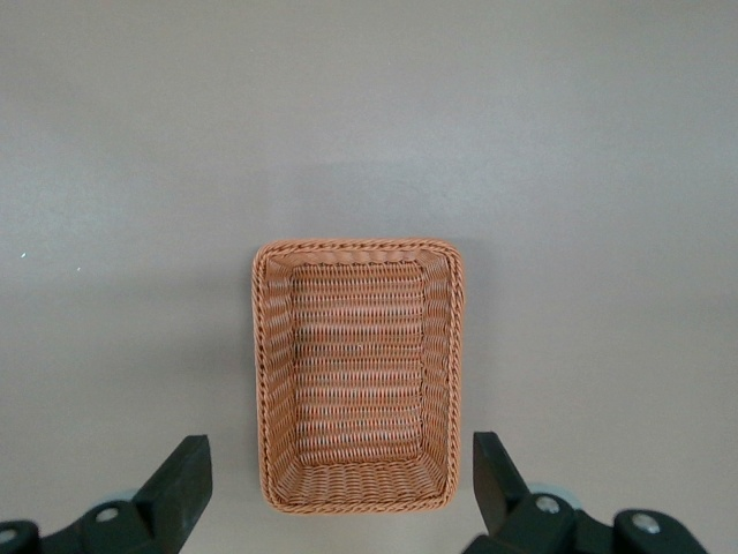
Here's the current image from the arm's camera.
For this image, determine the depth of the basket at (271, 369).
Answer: 21 inches
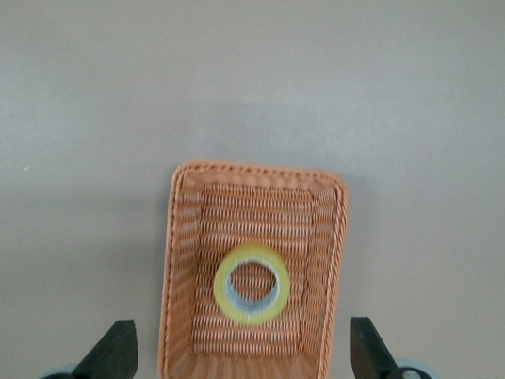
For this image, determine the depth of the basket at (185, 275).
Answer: 21 inches
